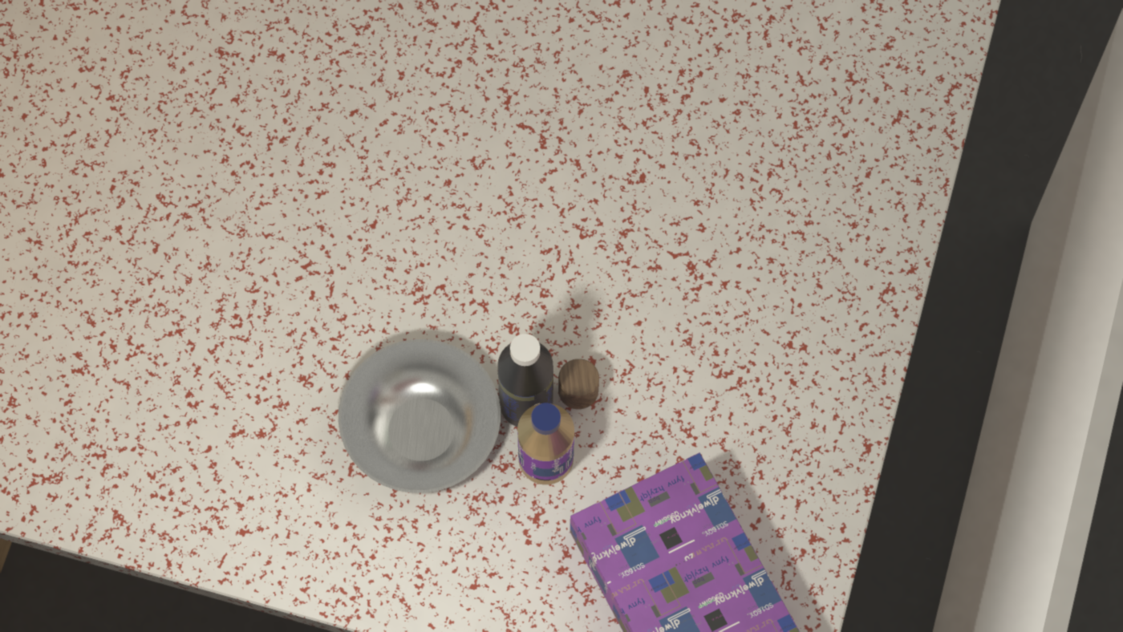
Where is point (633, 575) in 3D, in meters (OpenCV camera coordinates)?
(0.074, 0.266, 2.822)

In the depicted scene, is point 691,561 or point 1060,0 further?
point 1060,0

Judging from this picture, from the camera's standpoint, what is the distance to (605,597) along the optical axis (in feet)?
9.427

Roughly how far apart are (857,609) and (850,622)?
0.068 ft

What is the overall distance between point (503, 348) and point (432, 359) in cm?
8.3

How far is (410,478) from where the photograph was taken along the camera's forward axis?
290.6 cm

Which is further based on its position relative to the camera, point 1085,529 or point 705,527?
point 705,527

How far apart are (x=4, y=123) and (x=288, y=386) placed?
45.0 centimetres

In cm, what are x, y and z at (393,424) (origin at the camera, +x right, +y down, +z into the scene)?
(-17.9, 11.6, 293.9)

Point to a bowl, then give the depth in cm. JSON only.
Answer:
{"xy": [419, 415], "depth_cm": 294.2}

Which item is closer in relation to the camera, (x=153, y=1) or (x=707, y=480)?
(x=707, y=480)

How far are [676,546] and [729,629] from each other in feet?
0.334

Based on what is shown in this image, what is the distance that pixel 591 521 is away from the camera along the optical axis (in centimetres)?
284.2

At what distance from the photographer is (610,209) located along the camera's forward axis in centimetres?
303.3

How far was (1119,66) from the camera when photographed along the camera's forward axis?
3143 millimetres

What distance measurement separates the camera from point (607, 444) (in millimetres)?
2936

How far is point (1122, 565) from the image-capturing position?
3.771m

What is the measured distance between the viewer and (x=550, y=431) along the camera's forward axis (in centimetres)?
280.2
